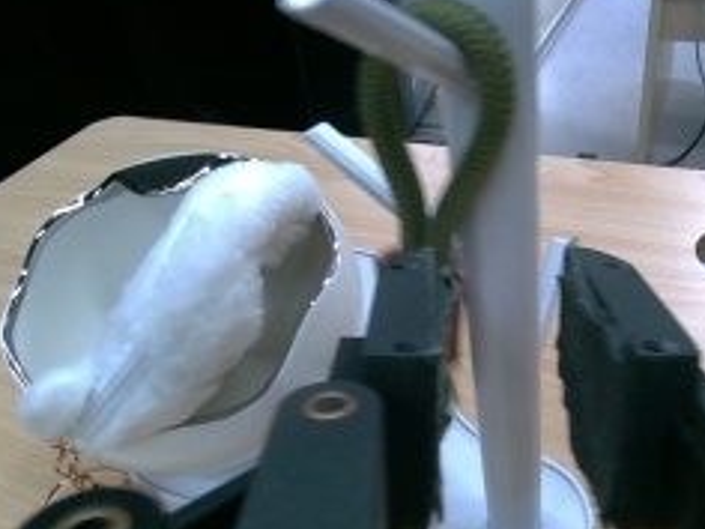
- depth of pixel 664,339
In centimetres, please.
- Depth: 7.2 centimeters.
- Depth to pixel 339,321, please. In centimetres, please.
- I'd estimate 24.8 centimeters.
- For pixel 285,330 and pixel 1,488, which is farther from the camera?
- Pixel 1,488 is farther.
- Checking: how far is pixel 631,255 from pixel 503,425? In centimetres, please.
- ~20.6 centimeters
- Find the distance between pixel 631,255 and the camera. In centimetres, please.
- Roughly 34.9 centimeters.
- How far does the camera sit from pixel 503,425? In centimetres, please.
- The camera is 18.6 centimeters from pixel 503,425.
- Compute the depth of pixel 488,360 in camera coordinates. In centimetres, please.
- Pixel 488,360 sits about 17.1 centimeters away.
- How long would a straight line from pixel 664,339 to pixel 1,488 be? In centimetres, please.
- I get 32.5 centimeters.
